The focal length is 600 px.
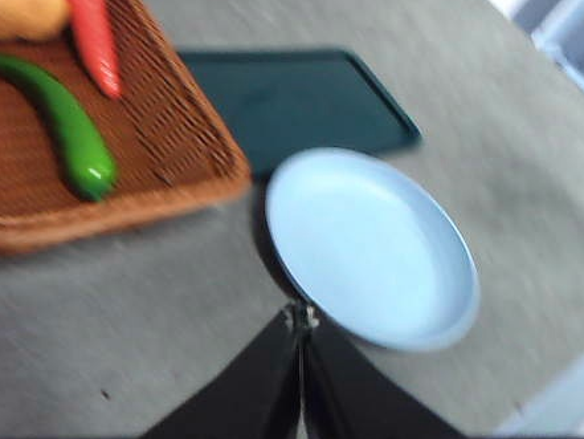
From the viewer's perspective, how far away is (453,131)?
0.721 metres

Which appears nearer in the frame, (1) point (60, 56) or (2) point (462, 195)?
(1) point (60, 56)

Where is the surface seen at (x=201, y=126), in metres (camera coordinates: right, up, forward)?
(-0.067, 0.069, 0.445)

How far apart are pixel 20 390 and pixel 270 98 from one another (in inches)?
14.27

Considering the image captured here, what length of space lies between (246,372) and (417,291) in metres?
0.438

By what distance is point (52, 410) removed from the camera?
334mm

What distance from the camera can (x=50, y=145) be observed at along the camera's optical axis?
43.0 centimetres

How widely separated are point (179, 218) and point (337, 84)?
294 mm

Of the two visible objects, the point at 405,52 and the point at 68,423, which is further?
the point at 405,52

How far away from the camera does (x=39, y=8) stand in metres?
0.447

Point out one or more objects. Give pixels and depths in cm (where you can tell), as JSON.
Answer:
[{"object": "glossy green pepper", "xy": [54, 120], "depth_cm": 41.4}, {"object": "brown wicker basket", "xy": [1, 207]}, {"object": "carrot", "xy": [86, 4], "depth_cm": 47.2}]

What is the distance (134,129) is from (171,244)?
10.3 cm

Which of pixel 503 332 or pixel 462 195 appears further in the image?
pixel 462 195

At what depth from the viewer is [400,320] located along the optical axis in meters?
0.488

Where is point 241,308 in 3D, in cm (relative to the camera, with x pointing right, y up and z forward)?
(-3.6, -6.3, 42.9)

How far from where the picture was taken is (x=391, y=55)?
0.777 m

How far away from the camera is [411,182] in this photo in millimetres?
581

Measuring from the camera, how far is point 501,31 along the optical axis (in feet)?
3.316
